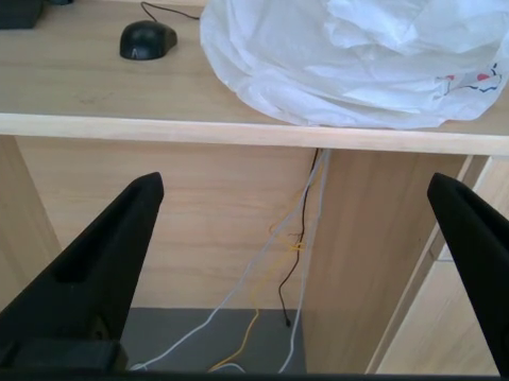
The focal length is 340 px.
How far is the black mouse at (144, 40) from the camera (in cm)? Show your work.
Actual size ≈ 6.4 cm
Endpoints: (120, 40), (176, 40)
Size in the image = 176 − 120 = 56 px
Distance = focal length × actual size ÷ size in the image = 340 × 6.4 ÷ 56 = 38.9 cm
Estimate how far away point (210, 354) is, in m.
0.99
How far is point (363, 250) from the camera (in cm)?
55.7
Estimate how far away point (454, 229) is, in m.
0.11
